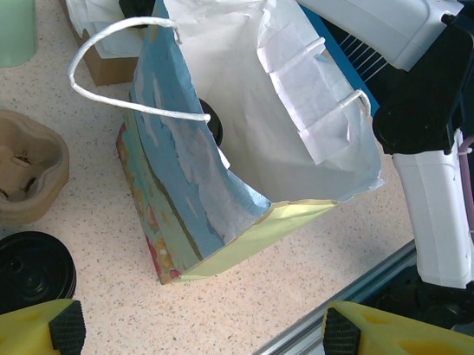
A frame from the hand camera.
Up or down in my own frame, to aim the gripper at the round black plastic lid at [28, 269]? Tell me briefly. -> Move the gripper down.
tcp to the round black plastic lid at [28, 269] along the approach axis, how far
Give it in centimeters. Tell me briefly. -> 19.8 cm ahead.
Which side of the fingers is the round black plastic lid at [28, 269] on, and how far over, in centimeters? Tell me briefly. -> That's 17.6 cm to the left.
